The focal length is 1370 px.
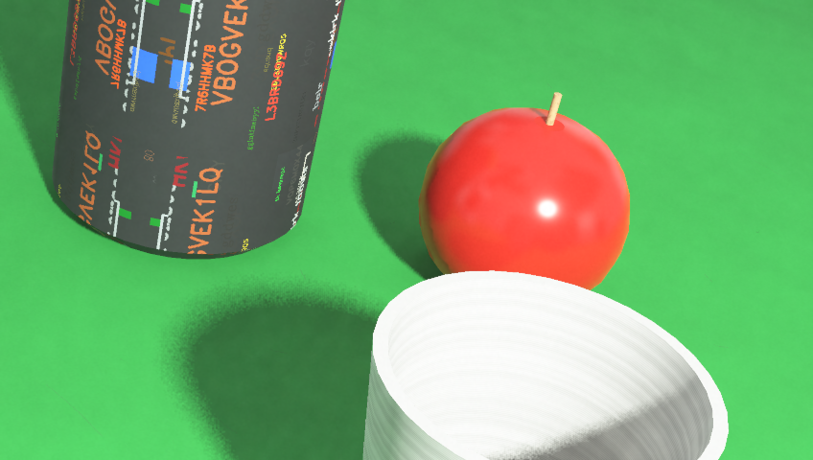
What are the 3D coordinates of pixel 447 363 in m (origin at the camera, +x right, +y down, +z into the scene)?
(0.009, 0.029, 0.301)

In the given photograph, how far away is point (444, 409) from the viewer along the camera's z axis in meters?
0.307

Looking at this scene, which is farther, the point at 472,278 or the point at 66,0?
the point at 66,0

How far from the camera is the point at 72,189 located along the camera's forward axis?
0.422m

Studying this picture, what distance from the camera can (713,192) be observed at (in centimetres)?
55.0

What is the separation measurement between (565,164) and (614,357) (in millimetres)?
119

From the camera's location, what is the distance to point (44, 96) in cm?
49.8

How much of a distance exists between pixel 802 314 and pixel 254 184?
20.1 centimetres

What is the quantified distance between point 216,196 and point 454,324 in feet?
0.444

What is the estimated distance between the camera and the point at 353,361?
0.400 metres

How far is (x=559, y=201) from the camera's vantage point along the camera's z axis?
0.404 metres

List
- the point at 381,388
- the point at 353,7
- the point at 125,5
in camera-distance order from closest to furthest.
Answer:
the point at 381,388, the point at 125,5, the point at 353,7

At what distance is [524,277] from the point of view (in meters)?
0.300

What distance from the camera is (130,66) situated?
390 mm

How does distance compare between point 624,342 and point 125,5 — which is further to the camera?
point 125,5

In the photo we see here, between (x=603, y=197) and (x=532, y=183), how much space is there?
2.3 centimetres

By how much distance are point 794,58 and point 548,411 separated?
0.449 meters

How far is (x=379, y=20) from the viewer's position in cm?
62.9

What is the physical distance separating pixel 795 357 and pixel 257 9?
0.212 m

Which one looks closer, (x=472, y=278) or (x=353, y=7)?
(x=472, y=278)

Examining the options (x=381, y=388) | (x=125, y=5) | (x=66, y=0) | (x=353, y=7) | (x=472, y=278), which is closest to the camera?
(x=381, y=388)

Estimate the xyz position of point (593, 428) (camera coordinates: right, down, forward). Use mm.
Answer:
(42, 44, 305)

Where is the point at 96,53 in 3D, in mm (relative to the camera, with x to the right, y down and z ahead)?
(-89, -51, 396)
